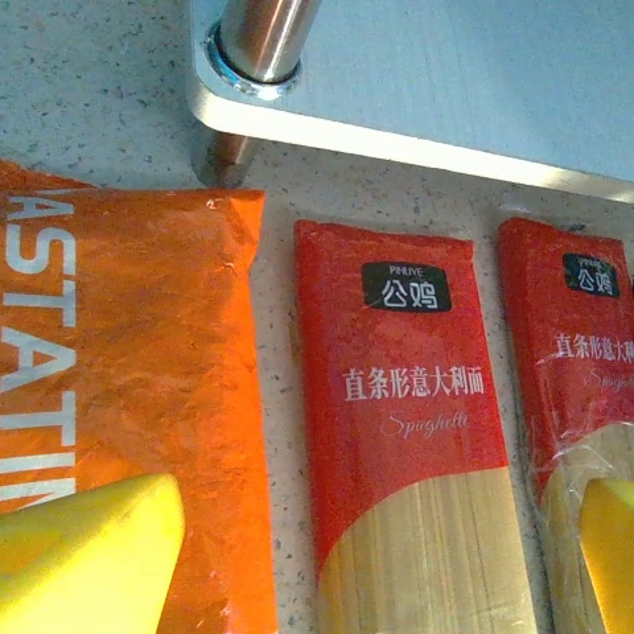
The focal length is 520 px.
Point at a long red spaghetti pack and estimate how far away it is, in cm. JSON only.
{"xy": [418, 544], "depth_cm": 18.0}
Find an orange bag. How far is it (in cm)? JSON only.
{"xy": [103, 329], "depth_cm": 13.3}
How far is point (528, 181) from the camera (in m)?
0.23
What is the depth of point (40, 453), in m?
0.12
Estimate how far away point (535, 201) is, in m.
0.31
